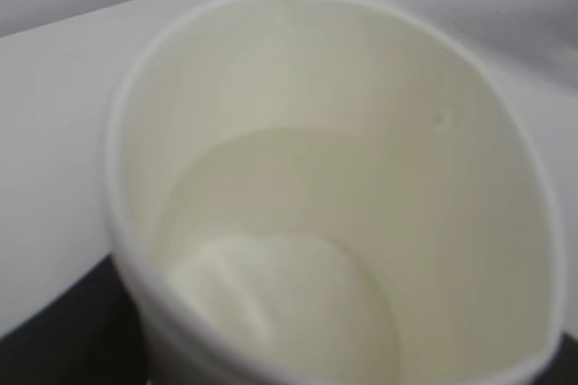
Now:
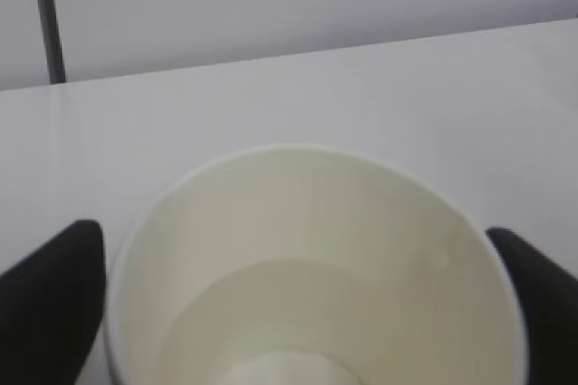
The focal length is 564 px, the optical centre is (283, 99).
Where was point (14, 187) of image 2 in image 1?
out of view
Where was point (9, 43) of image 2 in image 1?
out of view
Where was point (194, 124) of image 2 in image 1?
[11, 97]
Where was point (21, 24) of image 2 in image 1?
out of view
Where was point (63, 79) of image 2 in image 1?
out of view
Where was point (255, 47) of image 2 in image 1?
[77, 1]
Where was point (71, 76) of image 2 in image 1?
out of view
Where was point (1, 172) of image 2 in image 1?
out of view
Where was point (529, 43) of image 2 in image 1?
out of view
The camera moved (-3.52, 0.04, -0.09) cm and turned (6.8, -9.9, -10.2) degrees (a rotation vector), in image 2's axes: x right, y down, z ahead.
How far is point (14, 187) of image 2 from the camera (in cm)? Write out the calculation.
In image 1: out of view, so can't triangulate
Depth: about 23.5 cm
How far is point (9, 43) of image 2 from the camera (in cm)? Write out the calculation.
In image 1: out of view, so can't triangulate
Depth: about 29.5 cm
